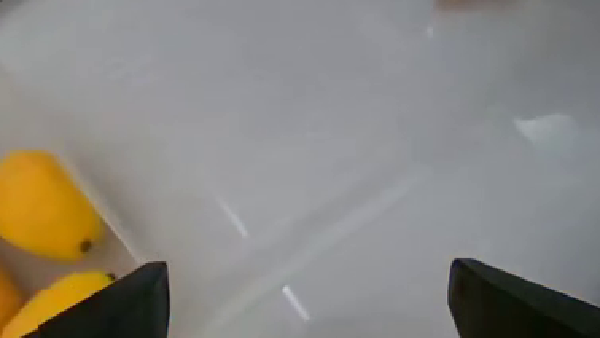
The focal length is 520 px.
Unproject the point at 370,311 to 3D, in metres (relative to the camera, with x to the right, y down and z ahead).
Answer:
(0.035, 0.072, 0.258)

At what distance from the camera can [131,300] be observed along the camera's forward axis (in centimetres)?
8.1

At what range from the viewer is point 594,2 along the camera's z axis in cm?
30.7

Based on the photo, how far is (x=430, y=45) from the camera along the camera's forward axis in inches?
11.96

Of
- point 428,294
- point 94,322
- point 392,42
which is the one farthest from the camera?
point 392,42

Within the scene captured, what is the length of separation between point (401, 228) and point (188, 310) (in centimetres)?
11.9

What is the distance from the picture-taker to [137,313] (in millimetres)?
84

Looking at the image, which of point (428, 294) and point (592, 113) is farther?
point (592, 113)

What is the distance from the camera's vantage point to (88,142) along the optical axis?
0.294 metres

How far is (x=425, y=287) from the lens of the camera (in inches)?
10.27

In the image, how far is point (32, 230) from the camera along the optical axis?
231 mm

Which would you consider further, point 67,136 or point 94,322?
point 67,136

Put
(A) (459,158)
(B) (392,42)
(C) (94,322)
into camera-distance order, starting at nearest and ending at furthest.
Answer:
(C) (94,322) < (A) (459,158) < (B) (392,42)

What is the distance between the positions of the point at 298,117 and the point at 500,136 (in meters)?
0.109

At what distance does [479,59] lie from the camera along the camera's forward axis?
30.0cm

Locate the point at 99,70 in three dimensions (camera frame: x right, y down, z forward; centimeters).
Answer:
(-12.3, -6.0, 30.9)

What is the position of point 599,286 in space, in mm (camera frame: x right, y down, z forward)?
(145, 57, 258)

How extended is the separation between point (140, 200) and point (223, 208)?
0.156ft

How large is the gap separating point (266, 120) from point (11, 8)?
188 millimetres

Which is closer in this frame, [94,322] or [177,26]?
[94,322]

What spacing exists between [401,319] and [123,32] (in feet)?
0.766

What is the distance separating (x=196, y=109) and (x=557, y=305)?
0.243 meters

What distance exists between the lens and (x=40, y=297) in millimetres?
216
